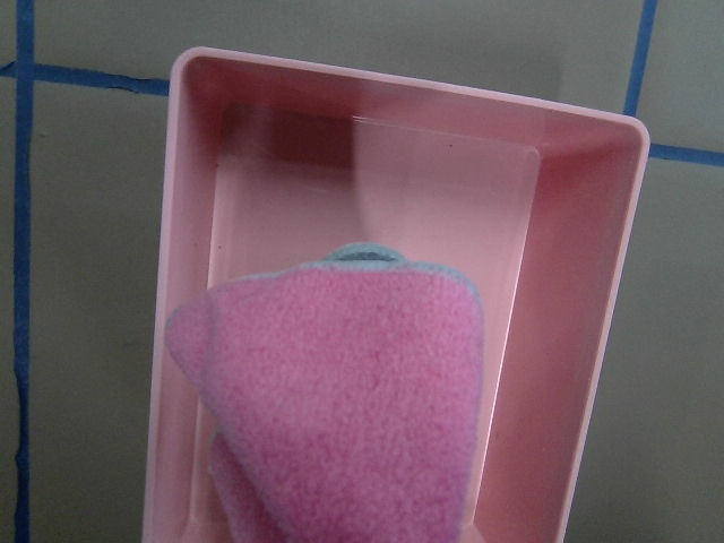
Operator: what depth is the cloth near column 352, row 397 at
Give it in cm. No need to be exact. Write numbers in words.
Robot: Eleven centimetres
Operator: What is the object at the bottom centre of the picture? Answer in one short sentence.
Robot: It is a folded pink cloth with a grey edge.
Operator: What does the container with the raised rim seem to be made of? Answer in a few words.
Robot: Smooth, hard plastic
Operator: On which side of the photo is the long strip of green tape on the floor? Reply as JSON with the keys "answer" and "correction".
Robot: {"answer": "left and right sides", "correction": "The tape strips on the floor are blue, not green."}
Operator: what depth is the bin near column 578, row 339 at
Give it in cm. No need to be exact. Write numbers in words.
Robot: Thirty-one centimetres
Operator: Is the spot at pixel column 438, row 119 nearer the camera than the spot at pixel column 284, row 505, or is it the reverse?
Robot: The spot at pixel column 284, row 505
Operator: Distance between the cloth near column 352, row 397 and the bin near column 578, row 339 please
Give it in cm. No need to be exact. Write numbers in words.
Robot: Twenty-four centimetres
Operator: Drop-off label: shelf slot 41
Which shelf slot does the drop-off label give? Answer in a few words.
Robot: Slot 41
